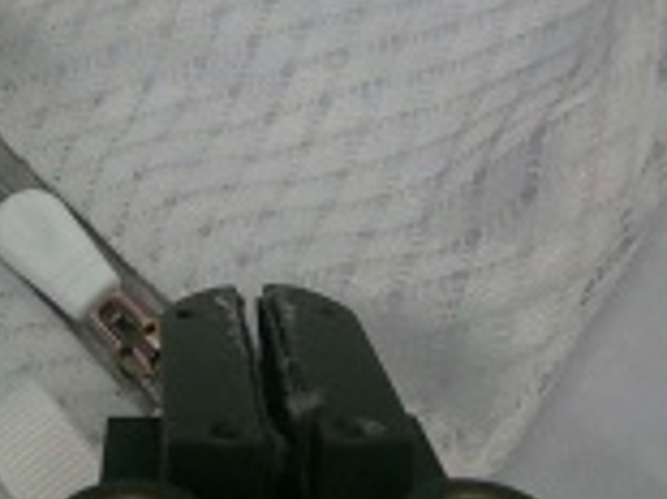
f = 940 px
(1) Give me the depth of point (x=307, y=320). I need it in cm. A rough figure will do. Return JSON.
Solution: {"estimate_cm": 9}
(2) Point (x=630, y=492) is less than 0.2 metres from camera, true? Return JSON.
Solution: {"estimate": true}
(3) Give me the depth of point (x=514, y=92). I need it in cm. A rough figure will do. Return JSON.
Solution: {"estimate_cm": 13}
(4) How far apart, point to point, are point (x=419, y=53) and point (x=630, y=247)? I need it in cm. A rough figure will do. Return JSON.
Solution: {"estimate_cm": 4}
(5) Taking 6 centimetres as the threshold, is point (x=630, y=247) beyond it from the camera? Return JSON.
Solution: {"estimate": true}
